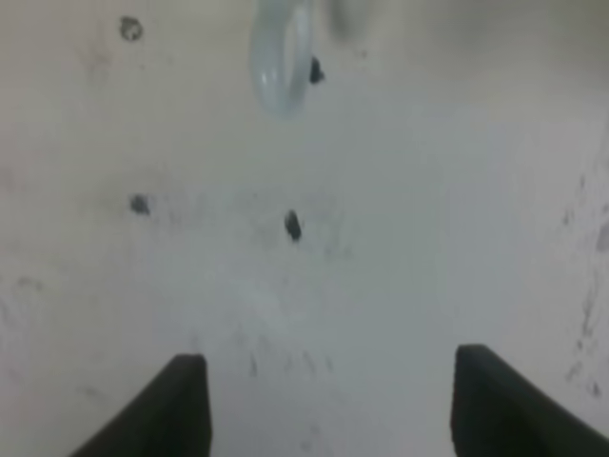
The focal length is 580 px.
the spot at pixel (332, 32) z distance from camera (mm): 222
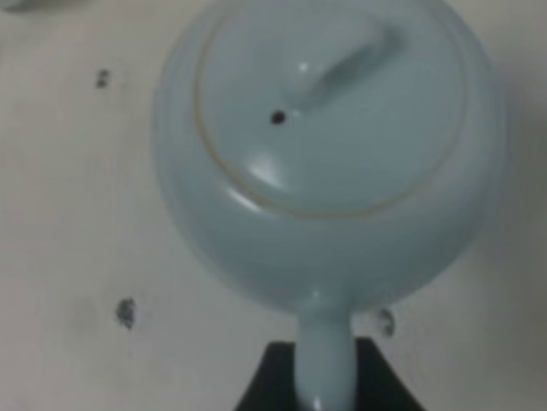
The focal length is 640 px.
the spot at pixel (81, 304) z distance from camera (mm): 276
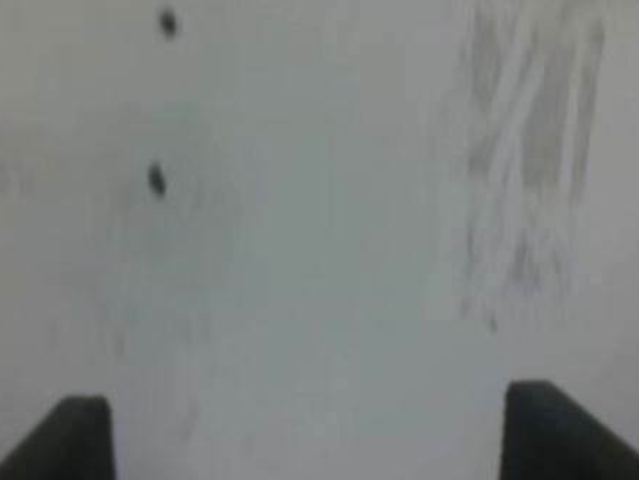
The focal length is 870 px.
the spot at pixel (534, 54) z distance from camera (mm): 319
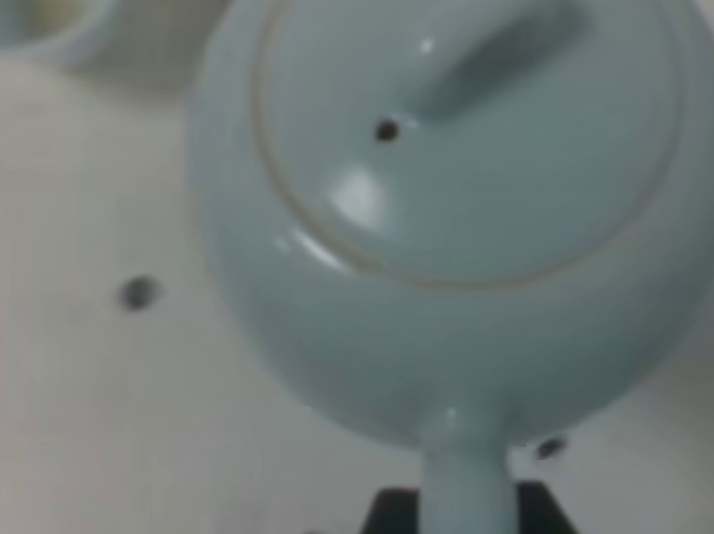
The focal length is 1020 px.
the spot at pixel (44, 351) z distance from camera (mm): 273
